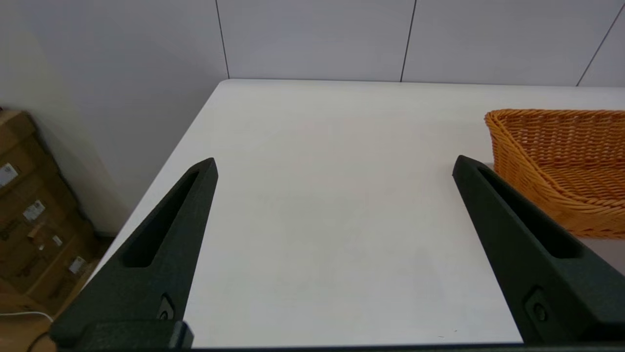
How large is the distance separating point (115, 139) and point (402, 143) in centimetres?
74.9

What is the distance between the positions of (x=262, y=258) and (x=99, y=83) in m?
0.665

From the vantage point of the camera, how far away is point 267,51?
2.141ft

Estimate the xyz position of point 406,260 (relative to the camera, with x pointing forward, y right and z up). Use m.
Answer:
(0.340, 0.096, -0.087)

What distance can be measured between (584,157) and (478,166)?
0.489m

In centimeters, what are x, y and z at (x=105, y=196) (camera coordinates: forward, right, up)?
(106.7, -72.4, -5.6)

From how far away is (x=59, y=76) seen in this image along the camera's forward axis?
0.719 m

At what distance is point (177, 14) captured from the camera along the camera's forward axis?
612mm

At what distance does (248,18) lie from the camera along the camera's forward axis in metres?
0.611

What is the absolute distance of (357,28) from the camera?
617 millimetres

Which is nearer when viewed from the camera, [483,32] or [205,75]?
[483,32]

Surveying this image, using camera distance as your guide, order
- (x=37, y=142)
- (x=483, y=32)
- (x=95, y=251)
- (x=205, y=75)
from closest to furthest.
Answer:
(x=483, y=32)
(x=205, y=75)
(x=37, y=142)
(x=95, y=251)

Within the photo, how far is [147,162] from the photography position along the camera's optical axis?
2.886ft

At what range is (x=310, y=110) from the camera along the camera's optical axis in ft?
1.910

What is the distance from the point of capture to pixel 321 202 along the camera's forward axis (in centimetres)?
40.3

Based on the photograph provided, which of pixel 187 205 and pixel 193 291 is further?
pixel 193 291

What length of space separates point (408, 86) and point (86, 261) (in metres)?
1.285

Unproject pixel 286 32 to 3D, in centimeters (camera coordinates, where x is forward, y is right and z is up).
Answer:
(62.5, -6.2, 29.5)

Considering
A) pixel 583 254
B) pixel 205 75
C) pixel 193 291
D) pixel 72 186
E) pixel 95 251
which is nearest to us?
pixel 583 254

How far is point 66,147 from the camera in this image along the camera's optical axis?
928 millimetres

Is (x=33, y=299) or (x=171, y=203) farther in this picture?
(x=33, y=299)

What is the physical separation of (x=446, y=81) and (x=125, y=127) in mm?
790

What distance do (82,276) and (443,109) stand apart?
134.7 centimetres
